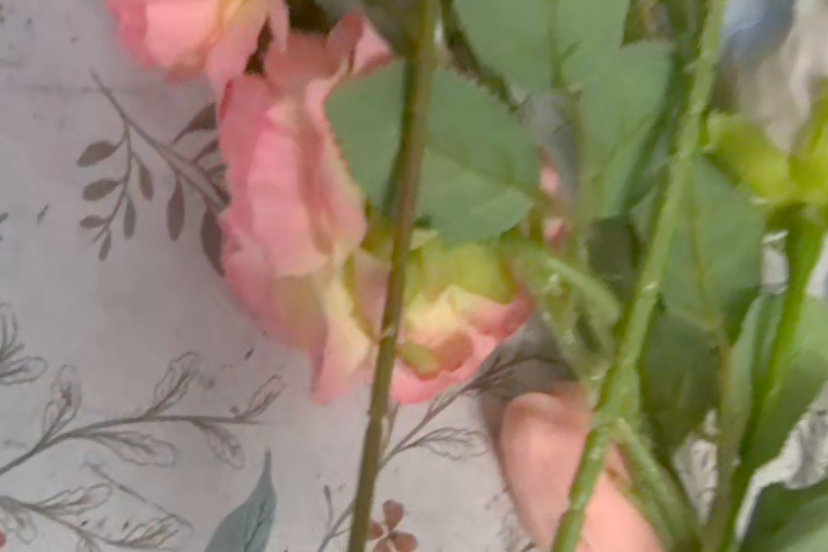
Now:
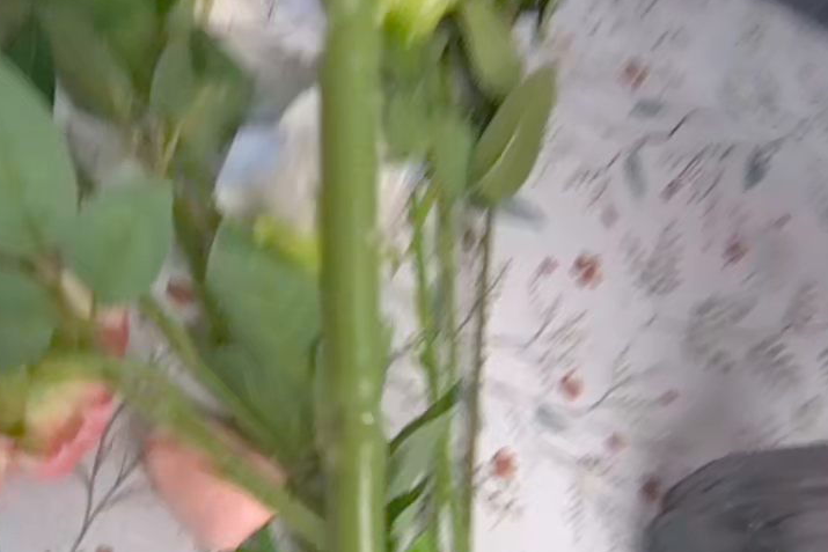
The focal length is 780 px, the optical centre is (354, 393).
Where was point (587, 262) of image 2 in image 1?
out of view
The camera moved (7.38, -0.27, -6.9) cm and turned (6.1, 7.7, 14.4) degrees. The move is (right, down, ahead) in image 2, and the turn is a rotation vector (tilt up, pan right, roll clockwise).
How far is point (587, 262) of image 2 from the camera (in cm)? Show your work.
Same point in image 1: out of view, so can't triangulate
Depth by eye ≈ 37.5 cm
